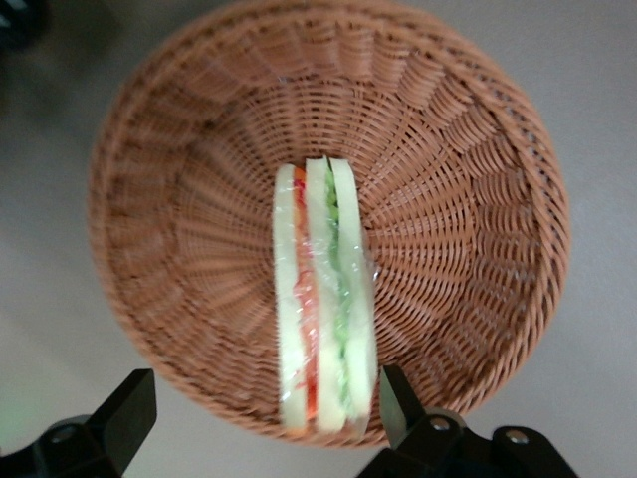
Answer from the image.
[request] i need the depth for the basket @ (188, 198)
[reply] Its depth is about 10.4in.
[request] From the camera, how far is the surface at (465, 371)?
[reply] That's 9.9in.
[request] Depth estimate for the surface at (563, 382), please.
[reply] It's roughly 11.6in from the lens.
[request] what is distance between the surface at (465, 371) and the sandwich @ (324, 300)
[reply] Looks like 4.4in.
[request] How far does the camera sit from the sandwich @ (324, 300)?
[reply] It's about 8.5in away.
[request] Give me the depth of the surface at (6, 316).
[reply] Roughly 13.2in.
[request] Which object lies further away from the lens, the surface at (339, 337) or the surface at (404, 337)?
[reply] Looks like the surface at (404, 337).
